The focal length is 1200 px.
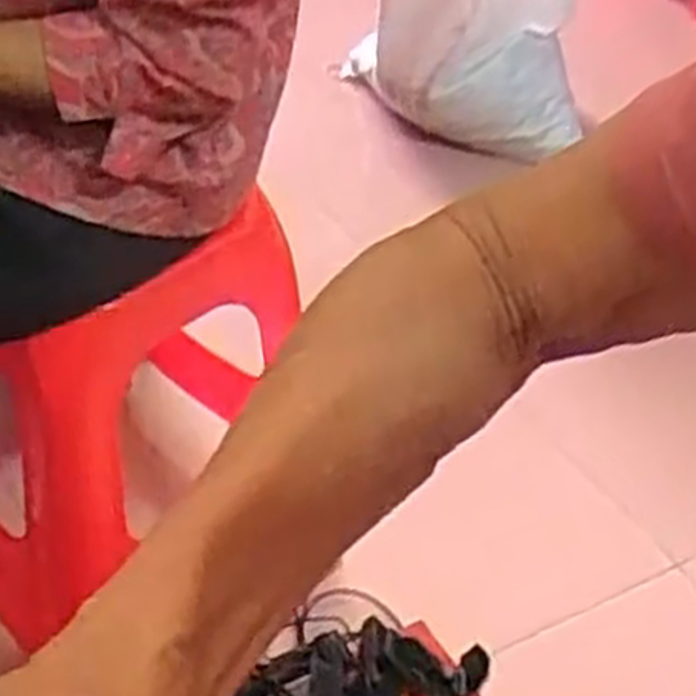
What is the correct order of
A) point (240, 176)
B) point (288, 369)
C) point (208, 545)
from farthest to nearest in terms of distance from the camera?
point (240, 176)
point (288, 369)
point (208, 545)

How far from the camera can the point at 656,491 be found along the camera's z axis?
1.351 meters

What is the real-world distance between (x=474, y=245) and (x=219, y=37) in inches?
15.53

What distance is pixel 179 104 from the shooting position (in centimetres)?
76.0

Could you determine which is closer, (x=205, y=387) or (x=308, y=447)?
(x=308, y=447)

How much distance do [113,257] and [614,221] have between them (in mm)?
565

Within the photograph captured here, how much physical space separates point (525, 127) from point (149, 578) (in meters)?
1.734

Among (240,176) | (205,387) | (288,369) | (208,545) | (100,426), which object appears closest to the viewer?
(208,545)

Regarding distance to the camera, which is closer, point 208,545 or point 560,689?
point 208,545

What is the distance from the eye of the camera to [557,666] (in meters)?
1.308

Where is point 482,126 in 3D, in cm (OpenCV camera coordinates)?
(21.0, -34.8, 189.0)

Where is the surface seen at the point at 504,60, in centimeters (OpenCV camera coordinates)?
(23.7, -44.0, 183.8)

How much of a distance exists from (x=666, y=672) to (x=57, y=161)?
34.99 inches

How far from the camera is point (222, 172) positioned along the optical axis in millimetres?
858

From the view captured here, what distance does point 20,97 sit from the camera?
0.758 metres

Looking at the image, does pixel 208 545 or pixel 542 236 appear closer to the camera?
pixel 208 545

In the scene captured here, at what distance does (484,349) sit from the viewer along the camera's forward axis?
1.257 ft

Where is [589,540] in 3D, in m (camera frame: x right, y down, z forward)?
(0.257, 0.206, 1.334)

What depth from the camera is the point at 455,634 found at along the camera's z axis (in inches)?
50.53

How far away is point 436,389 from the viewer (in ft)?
1.199

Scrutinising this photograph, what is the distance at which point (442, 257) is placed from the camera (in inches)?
15.47

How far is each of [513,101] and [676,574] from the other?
830mm

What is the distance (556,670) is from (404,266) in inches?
39.75
